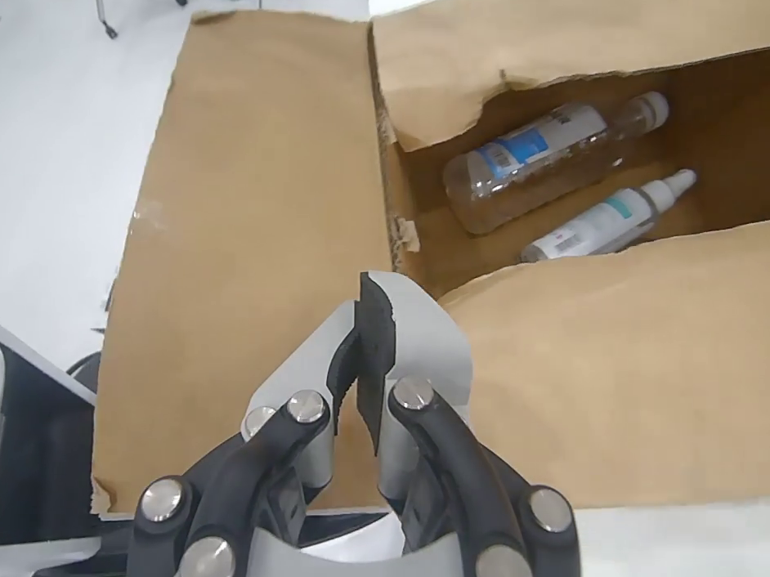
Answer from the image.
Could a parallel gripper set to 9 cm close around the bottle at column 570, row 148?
Yes
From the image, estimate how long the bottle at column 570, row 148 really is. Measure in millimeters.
About 188 mm
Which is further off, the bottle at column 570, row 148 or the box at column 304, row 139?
The bottle
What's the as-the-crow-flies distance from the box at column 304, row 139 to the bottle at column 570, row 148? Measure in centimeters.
About 20.5 cm
